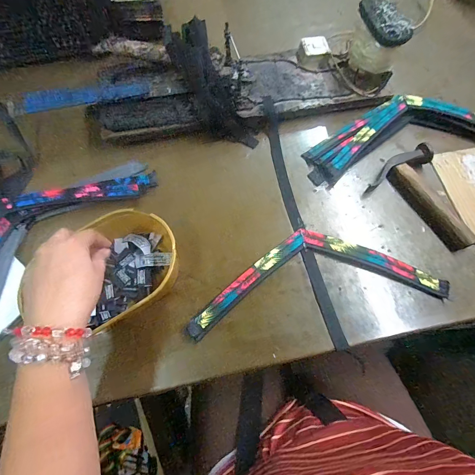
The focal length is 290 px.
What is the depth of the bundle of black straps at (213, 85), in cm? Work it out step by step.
Opposite edges: (194, 16), (253, 148)
Physical size ≈ 23.7 cm
Size in the image = √((253 - 194)² + (148 - 16)²) = 145 px
Depth = focal length × physical size / size in the image = 290 × 23.7 / 145 = 47.4 cm
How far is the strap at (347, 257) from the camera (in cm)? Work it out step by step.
Opposite edges: (186, 326), (449, 283)
Physical size ≈ 37.7 cm
Size in the image = √((449 - 186)² + (326 - 283)²) = 266 px
Depth = focal length × physical size / size in the image = 290 × 37.7 / 266 = 41.1 cm
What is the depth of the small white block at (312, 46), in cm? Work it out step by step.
Opposite edges: (297, 52), (330, 49)
Physical size ≈ 6.0 cm
Size in the image = √((330 - 297)² + (52 - 49)²) = 33 px
Depth = focal length × physical size / size in the image = 290 × 6.0 / 33 = 52.7 cm
